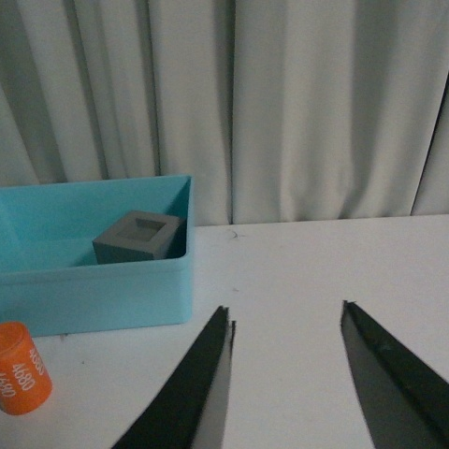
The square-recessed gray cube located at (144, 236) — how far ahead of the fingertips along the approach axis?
34.7 cm.
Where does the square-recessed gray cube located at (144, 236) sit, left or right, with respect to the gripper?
Left.
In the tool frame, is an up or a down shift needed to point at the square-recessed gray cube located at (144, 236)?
Down.
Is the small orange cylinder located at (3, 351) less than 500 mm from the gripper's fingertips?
Yes.
